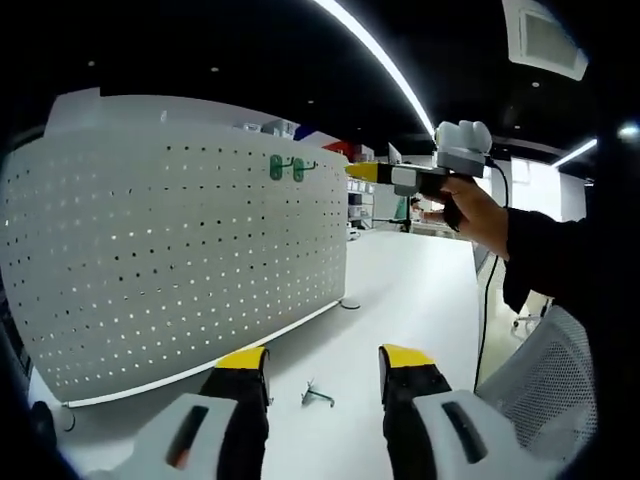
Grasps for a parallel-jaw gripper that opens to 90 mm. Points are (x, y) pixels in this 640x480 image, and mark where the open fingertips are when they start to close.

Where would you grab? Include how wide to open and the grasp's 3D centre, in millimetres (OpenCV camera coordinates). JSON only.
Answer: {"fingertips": [[296, 404], [322, 387]], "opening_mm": 49, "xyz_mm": [-17, 203, 241]}

